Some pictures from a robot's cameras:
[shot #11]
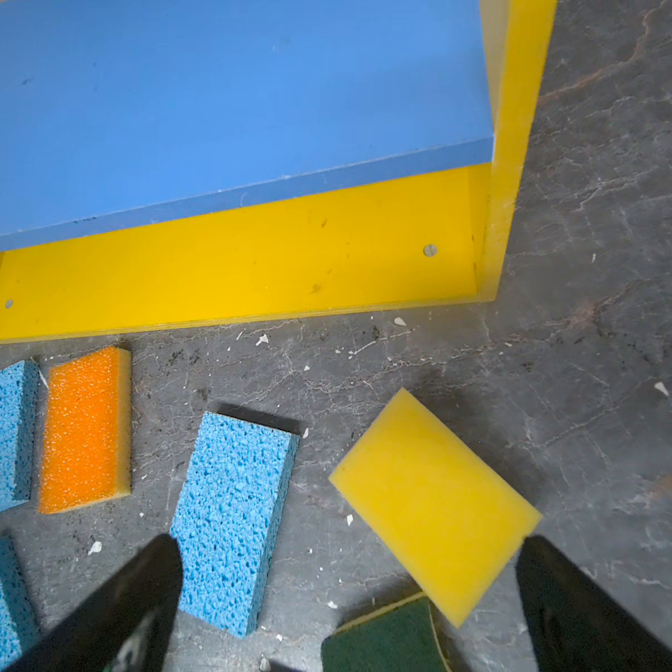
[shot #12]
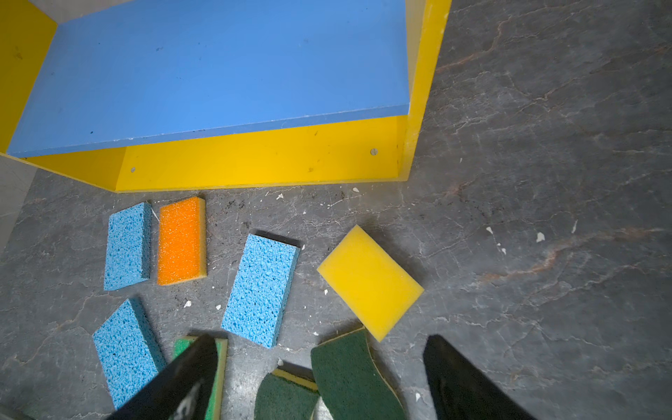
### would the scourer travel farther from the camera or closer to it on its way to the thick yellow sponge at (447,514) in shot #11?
Closer

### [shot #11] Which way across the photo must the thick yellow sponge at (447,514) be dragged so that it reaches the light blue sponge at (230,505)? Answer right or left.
Left

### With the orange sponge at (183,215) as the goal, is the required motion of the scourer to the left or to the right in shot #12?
Left

